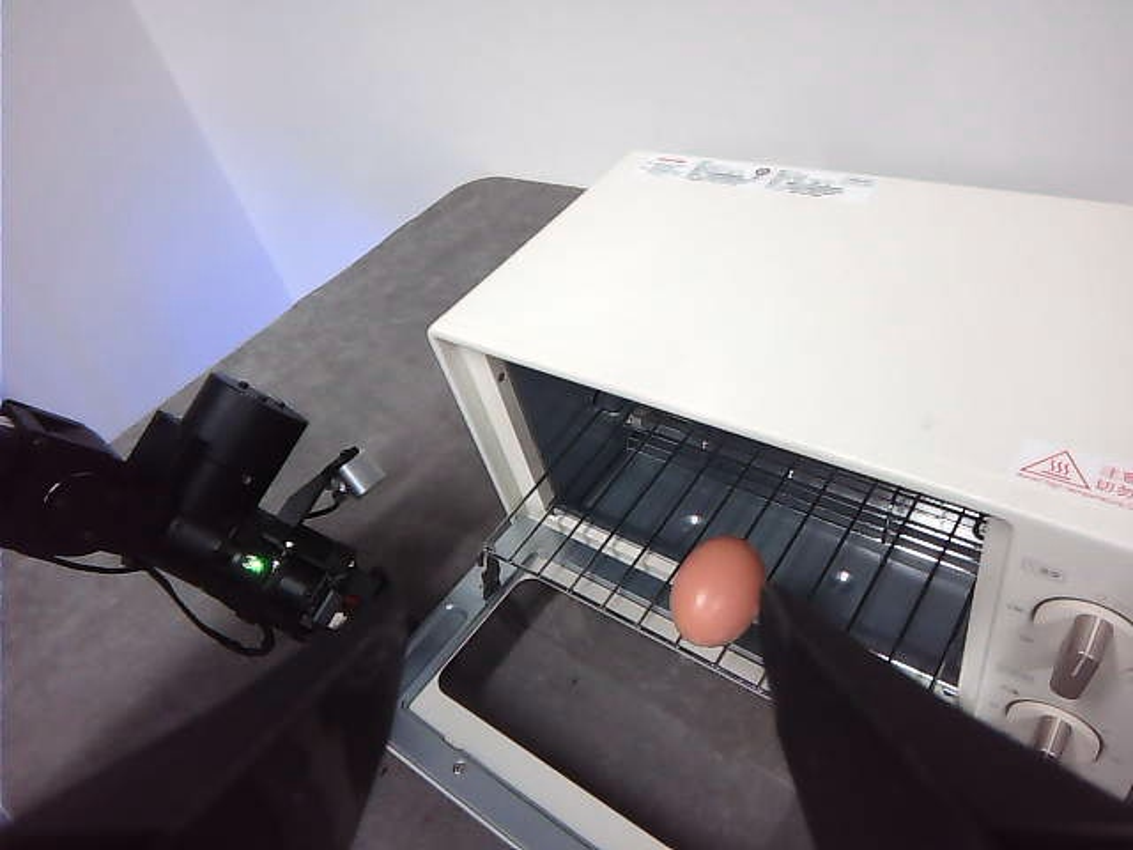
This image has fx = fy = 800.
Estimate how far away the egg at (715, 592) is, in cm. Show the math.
Real size ≈ 5.5 cm
Edge pixels: (705, 644), (727, 537)
Size in pixels = sqrt((727 - 705)^2 + (644 - 537)^2) = 109 px
Depth = focal length * real size / size in pixels = 800 * 5.5 / 109 = 40.4 cm
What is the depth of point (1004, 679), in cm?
33.4
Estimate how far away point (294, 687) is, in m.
0.09
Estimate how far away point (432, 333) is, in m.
0.44
